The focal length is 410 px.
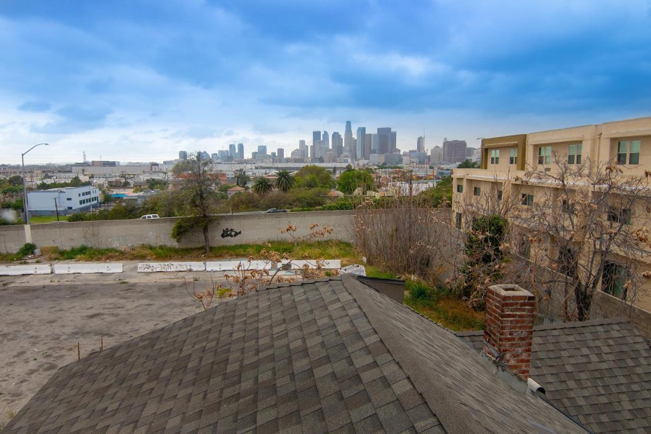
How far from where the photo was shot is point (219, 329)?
6707 mm

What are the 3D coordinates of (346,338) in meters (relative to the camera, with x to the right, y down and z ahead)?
(0.24, 1.39, 4.71)

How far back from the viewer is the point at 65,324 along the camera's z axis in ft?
63.9

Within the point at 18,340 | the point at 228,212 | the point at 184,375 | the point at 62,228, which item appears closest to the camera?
the point at 184,375

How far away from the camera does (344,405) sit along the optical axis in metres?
3.54

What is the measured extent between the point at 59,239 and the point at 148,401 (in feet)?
109

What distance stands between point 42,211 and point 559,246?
7442cm

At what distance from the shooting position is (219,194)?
34438 millimetres

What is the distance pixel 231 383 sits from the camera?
4820 millimetres

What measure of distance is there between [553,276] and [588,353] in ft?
22.9

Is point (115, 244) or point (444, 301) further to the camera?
point (115, 244)

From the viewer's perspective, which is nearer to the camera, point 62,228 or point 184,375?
point 184,375

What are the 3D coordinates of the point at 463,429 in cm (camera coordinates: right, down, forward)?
(98, 150, 292)

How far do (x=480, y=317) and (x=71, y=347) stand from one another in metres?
18.1

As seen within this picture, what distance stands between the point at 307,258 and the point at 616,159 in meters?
18.1

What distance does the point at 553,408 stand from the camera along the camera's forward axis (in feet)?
20.0

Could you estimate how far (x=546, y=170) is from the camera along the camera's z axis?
28.5 metres

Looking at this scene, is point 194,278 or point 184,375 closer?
point 184,375

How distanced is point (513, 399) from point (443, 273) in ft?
69.7

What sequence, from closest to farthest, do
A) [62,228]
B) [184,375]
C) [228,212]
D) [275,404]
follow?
1. [275,404]
2. [184,375]
3. [62,228]
4. [228,212]

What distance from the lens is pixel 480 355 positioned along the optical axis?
661 centimetres

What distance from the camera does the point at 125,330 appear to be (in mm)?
18672

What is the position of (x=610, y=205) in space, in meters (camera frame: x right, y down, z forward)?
(10.23, -0.40, 14.83)
